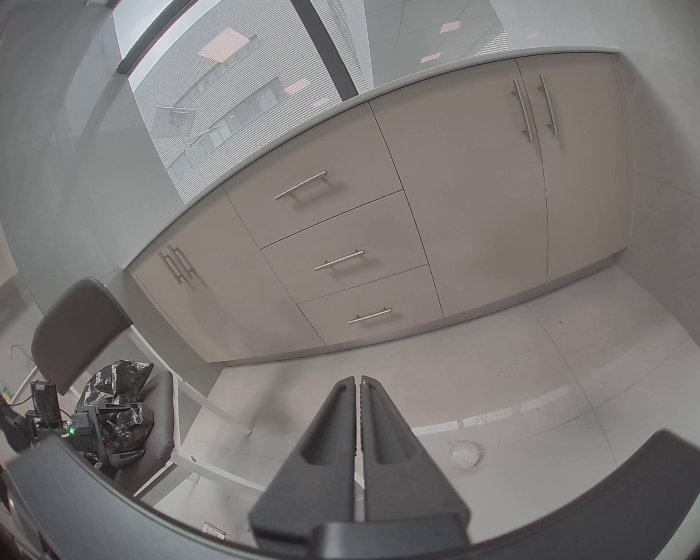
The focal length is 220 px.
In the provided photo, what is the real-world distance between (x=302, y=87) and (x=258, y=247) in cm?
72.1

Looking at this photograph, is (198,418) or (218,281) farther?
(198,418)

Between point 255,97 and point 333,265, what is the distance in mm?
882

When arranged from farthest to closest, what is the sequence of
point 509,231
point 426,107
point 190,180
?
point 190,180 → point 509,231 → point 426,107

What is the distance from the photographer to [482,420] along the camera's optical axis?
0.485 metres

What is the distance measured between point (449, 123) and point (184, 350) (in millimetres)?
1465

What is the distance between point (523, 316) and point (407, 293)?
0.453 metres

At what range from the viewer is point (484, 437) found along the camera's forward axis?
17.66 inches

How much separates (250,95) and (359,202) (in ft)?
2.775

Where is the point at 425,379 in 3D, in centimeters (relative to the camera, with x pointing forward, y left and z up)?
(67.4, -24.6, -32.8)

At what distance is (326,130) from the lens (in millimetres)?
436

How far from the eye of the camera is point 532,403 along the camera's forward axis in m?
0.445

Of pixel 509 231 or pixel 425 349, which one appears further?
pixel 425 349

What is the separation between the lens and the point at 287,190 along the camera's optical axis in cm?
50.4

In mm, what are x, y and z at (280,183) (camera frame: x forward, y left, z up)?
(518, 179, 244)

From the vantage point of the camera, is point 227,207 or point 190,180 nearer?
point 227,207

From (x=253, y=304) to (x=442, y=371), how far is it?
69.4 centimetres

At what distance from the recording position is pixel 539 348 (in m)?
0.547

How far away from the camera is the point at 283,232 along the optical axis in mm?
596

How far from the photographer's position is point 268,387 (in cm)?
93.2

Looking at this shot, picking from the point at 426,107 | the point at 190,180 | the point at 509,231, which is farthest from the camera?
the point at 190,180

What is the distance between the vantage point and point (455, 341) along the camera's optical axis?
732mm

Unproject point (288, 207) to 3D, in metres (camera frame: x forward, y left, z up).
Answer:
(0.552, 0.163, 0.191)
